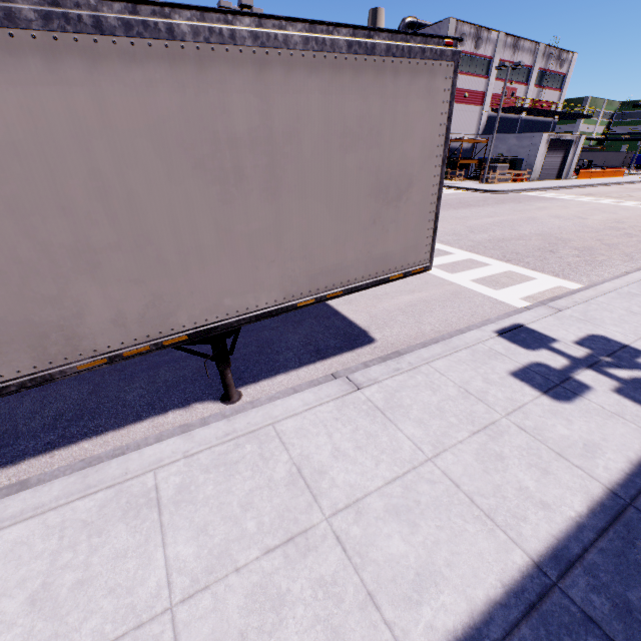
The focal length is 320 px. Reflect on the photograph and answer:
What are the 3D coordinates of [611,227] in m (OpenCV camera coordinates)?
(13.99, -4.45, 15.41)

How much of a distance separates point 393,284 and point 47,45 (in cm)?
738

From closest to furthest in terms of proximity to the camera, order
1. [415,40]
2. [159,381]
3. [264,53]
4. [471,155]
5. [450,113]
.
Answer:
[264,53], [415,40], [450,113], [159,381], [471,155]

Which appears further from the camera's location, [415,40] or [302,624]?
[415,40]

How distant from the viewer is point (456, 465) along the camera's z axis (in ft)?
10.8

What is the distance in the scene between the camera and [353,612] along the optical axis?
7.30ft

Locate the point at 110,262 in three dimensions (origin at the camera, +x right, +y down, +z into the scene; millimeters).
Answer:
(-1914, -525, 2924)

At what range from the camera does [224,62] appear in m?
2.74

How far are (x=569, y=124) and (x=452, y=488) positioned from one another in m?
109

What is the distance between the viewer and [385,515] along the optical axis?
2.82 metres

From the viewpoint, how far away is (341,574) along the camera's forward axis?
2.42 m

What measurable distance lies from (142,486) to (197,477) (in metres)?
0.50

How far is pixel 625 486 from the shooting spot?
309 cm

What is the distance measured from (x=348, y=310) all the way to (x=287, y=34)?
16.0 ft

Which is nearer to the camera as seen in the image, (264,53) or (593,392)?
(264,53)

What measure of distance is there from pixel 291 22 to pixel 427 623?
490cm

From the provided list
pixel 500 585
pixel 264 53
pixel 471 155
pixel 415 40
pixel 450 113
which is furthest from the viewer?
pixel 471 155

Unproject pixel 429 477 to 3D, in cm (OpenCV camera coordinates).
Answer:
(107, 154, 316)

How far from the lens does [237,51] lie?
275cm

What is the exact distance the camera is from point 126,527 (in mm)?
2711

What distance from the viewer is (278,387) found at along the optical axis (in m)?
4.75

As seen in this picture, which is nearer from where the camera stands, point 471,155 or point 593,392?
point 593,392

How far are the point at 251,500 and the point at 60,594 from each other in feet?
4.67
